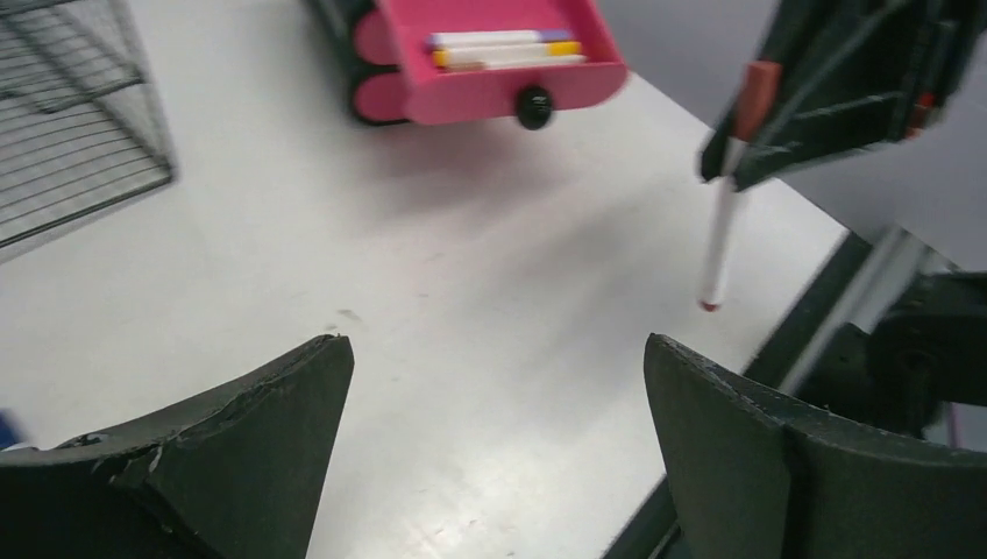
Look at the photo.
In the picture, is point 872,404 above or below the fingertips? below
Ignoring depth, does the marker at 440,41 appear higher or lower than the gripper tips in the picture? higher
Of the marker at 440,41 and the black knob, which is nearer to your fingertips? black knob
